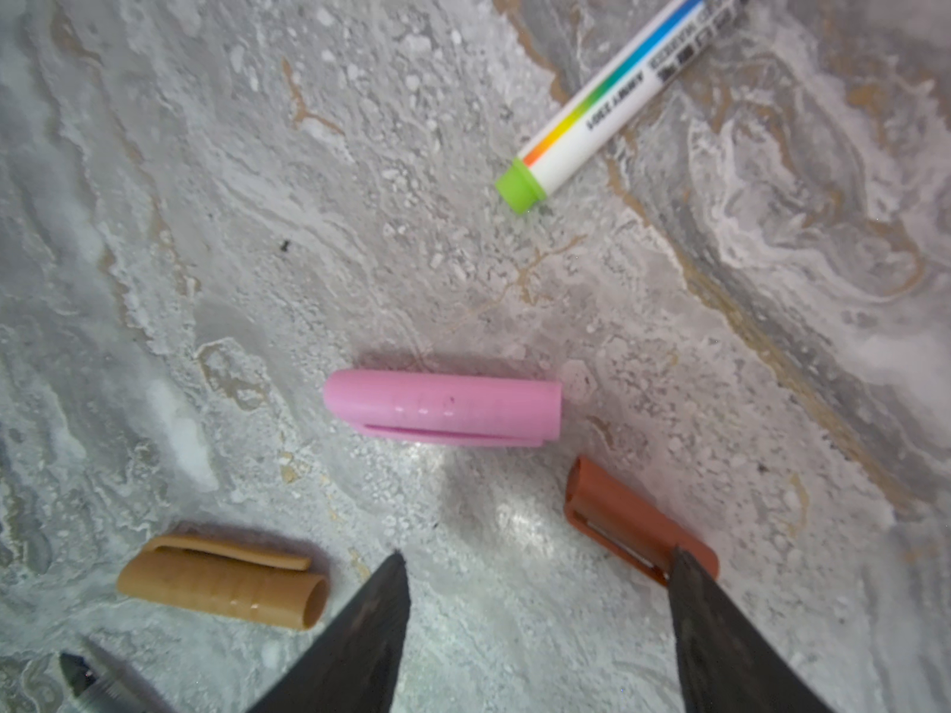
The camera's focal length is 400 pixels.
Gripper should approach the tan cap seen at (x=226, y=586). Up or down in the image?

down

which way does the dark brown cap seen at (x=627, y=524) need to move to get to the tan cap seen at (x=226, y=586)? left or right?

left

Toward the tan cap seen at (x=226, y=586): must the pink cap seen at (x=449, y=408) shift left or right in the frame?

left

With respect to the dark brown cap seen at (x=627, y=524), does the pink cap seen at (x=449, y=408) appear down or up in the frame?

up

